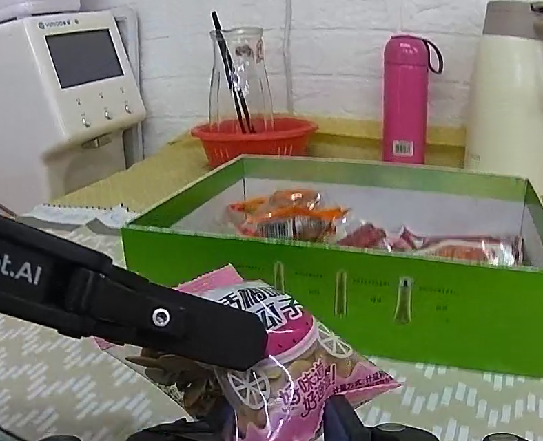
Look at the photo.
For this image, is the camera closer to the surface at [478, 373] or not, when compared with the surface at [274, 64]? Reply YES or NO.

YES

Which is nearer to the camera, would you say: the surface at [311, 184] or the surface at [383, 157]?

The surface at [311, 184]

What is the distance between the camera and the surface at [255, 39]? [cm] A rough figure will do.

69 cm

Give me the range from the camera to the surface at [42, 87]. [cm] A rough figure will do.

72 cm

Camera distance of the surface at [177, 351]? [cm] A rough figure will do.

12 cm

